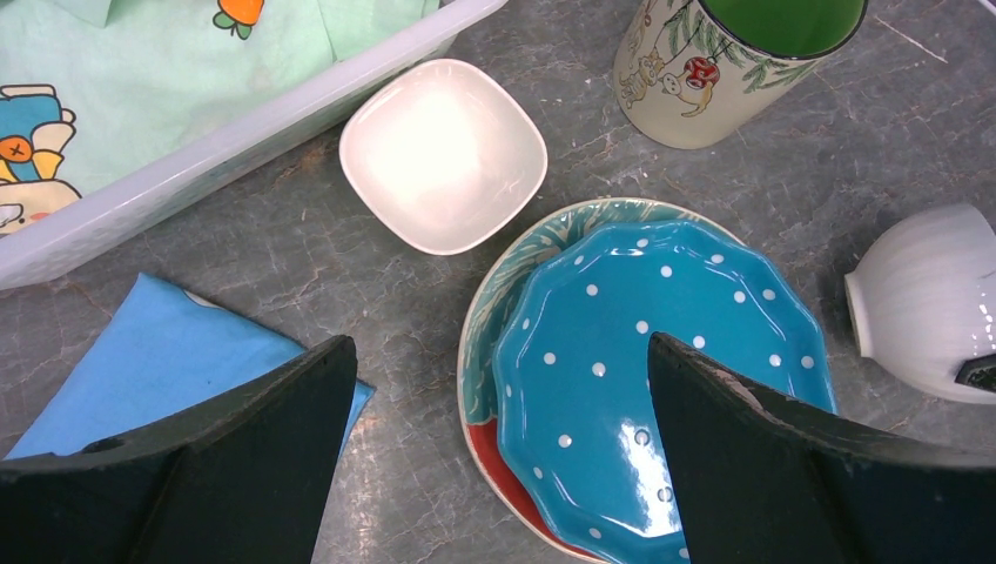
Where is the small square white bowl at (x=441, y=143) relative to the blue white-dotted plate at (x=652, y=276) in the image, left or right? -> left
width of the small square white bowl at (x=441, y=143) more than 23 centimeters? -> no
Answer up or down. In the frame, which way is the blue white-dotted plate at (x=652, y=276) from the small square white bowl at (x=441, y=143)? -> down
